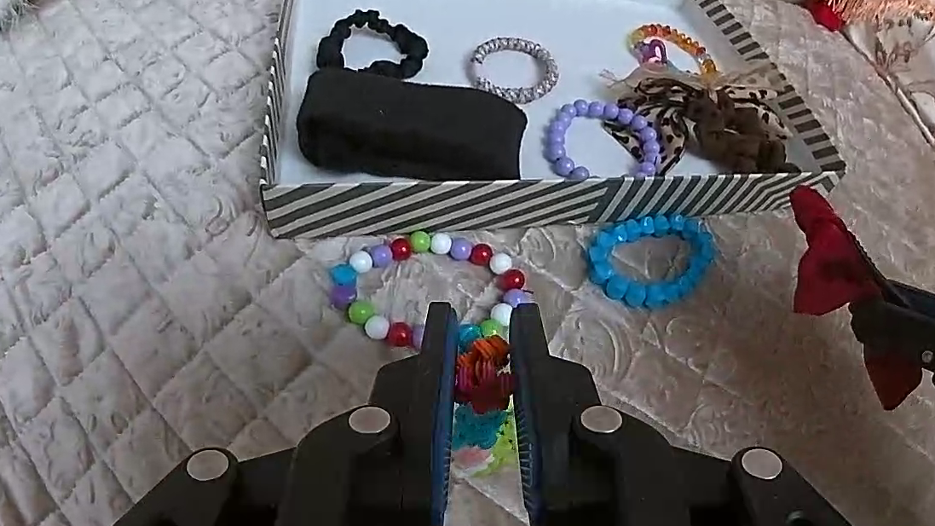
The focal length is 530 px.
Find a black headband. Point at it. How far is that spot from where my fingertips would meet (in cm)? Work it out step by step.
Where the fingertips would meet: pixel (477, 334), depth ≈ 13.1 cm
Black headband: pixel (406, 138), depth ≈ 23.2 cm
Forward = object depth − fingertip depth = 23.2 − 13.1 = 10.1 cm
Right of the fingertips ≈ -3.2 cm
Down from the fingertips ≈ -6.1 cm
Total distance = √(forward² + right² + down²) = √(10.1² + (-3.2)² + (-6.1)²) = 12.2 cm
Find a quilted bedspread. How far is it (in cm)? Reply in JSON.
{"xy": [60, 279], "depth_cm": 18.0}
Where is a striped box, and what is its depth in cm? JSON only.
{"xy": [538, 212], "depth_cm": 23.4}
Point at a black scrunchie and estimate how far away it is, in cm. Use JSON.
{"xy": [372, 44], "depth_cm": 31.0}
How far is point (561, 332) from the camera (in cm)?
21.2
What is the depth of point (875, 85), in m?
0.48
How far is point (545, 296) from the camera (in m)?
0.22
